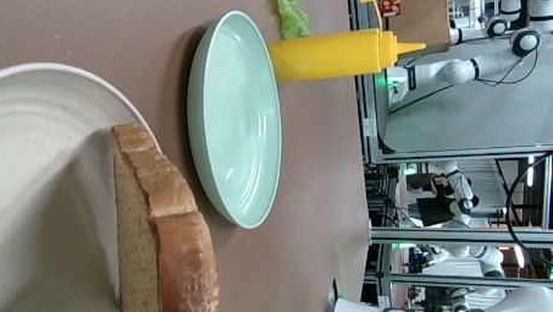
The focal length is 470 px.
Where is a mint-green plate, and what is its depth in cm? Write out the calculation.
Location: (233, 119)
Opposite edges: (228, 14), (240, 224)
Apparent span = √((240 − 228)² + (224 − 14)²) = 210 px
Real span ≈ 19.2 cm
Distance from the camera = focal length × real span ÷ apparent span = 470 × 19.2 ÷ 210 = 43.0 cm
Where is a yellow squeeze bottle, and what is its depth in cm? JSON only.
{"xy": [366, 50], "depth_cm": 51.0}
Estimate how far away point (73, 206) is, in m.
0.225
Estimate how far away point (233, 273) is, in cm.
47.1
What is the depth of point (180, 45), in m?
0.385
